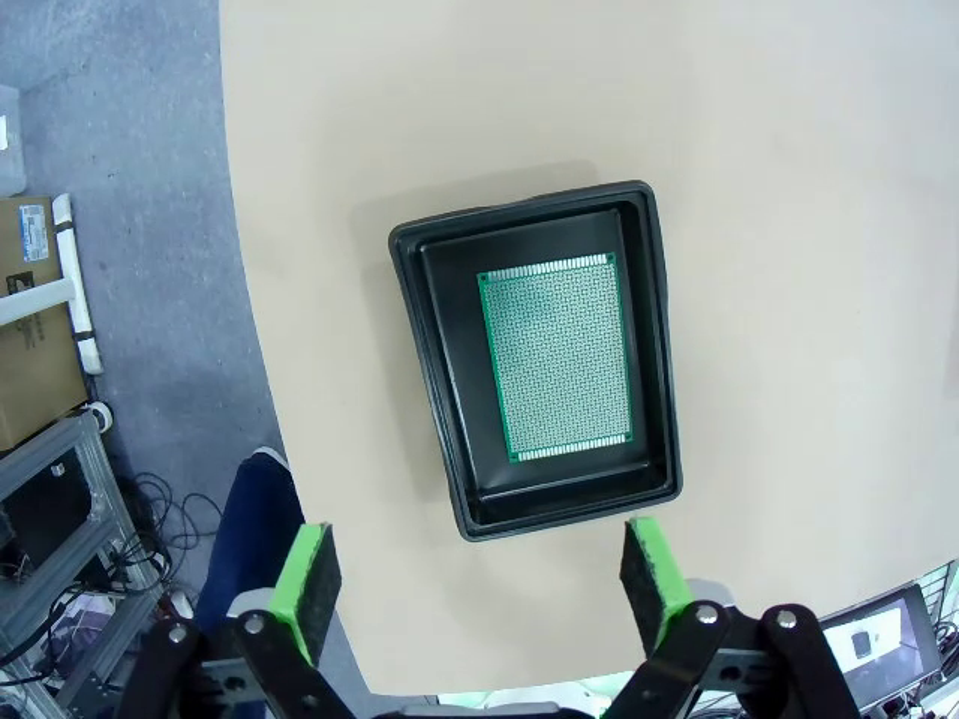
Prompt: Determine the physical width of the black tray at pixel 501,498. Use cm. No need to be exact.
Response: 13 cm.

Prompt: Could you tell me whether the green board at pixel 550,313 would fit into a gap 20 cm wide? Write 1 for yes and 0 for no.
Response: 1

Prompt: Work out how far the green board at pixel 550,313 is from the black tray at pixel 501,498. Use cm. No need to be exact.
Response: 12 cm.

Prompt: Depth to the black tray at pixel 501,498, please. Use cm. No need to be exact.
Response: 33 cm.

